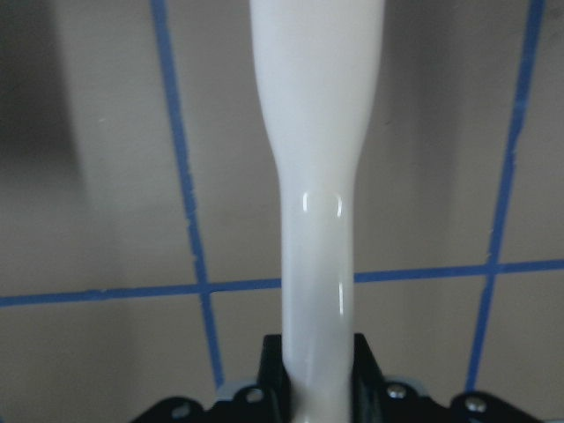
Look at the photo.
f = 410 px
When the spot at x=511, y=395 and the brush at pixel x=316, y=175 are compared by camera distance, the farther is the spot at x=511, y=395.
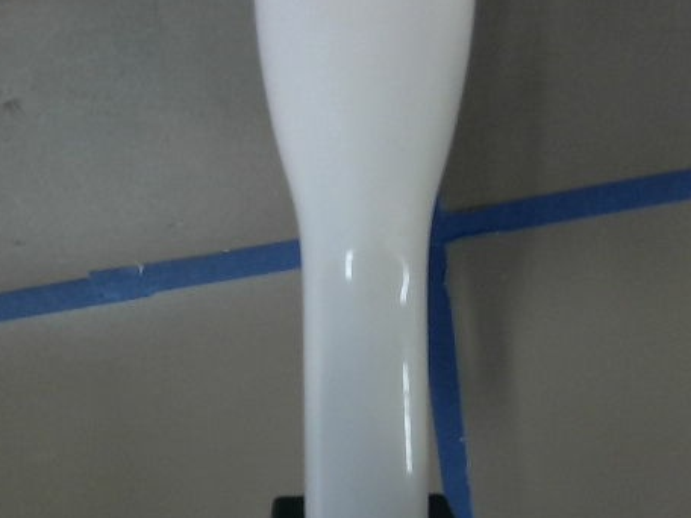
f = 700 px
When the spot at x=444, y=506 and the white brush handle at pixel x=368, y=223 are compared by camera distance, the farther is the spot at x=444, y=506.
